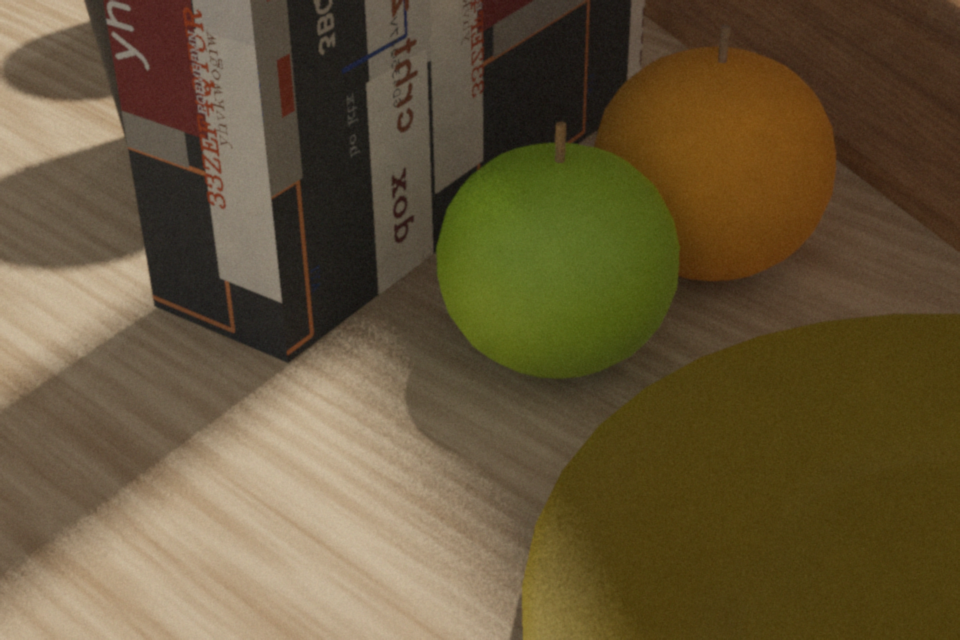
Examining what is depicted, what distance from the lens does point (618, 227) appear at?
13.65 inches

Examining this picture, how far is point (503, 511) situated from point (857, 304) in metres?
0.13

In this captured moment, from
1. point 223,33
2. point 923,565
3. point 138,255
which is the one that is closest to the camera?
point 923,565

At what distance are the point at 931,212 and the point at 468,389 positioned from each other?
6.44 inches

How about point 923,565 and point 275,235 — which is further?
point 275,235

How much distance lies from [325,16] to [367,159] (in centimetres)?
4.7

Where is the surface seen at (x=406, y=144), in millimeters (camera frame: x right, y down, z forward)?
(-21, -49, 400)

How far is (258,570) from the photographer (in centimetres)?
32.1

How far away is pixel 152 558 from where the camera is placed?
325mm

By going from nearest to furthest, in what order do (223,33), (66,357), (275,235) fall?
(223,33) < (275,235) < (66,357)

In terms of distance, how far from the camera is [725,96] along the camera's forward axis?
1.251 ft

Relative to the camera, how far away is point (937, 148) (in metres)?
0.47

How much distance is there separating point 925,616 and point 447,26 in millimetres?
203

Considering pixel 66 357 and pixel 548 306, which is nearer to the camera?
pixel 548 306

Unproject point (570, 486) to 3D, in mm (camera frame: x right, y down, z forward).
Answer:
(20, 38, 322)

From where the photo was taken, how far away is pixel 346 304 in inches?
15.75

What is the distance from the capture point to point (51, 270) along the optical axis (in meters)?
0.43

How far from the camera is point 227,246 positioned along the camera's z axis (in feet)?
1.23

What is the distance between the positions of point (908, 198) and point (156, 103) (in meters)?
0.23

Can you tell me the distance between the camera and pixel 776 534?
32.4 centimetres

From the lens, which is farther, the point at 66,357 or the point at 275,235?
the point at 66,357

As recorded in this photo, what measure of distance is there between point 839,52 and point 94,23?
26.9 centimetres

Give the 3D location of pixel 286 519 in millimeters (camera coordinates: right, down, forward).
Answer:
(-46, 47, 335)
